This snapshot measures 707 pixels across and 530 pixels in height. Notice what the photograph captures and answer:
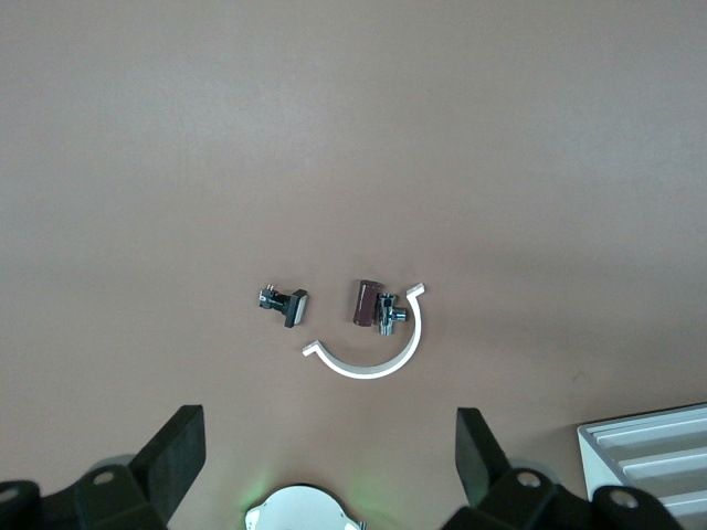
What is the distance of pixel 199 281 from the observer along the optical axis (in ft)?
2.060

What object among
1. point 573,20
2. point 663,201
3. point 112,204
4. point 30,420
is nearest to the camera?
point 573,20

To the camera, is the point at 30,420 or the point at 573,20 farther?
the point at 30,420

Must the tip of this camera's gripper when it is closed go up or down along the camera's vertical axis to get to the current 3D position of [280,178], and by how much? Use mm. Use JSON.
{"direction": "up", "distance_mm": 188}

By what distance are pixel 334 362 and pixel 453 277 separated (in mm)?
212

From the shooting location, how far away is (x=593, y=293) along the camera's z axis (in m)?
0.601

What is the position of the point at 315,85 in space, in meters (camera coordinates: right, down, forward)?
(-0.055, -0.242, 0.561)

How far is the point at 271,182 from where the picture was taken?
592mm

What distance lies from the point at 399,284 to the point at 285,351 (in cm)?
19.9

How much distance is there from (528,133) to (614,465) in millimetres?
443

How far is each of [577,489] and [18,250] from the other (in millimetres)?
932

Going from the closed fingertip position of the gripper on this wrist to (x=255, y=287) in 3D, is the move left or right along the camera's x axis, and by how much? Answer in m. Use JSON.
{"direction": "left", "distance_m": 0.137}

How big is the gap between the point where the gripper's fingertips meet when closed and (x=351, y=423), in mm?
530

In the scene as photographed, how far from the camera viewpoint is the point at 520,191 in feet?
1.890

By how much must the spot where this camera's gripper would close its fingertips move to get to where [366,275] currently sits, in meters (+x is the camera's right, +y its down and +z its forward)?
(0.023, -0.054, 0.449)

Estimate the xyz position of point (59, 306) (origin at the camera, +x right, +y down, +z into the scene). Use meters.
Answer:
(-0.455, 0.056, 0.648)

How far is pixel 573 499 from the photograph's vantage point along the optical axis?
0.349ft

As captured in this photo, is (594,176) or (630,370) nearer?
(594,176)

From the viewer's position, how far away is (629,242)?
1.915ft

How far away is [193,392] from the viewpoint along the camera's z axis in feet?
2.191

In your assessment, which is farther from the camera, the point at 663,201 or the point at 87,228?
the point at 87,228

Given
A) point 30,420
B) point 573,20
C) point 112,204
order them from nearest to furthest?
point 573,20 → point 112,204 → point 30,420

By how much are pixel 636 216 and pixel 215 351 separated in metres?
0.630

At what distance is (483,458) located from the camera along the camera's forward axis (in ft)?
0.387

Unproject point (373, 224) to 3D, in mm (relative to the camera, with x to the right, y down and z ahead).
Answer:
(24, -63, 596)

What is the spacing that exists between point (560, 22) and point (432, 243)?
1.043ft

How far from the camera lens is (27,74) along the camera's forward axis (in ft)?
1.894
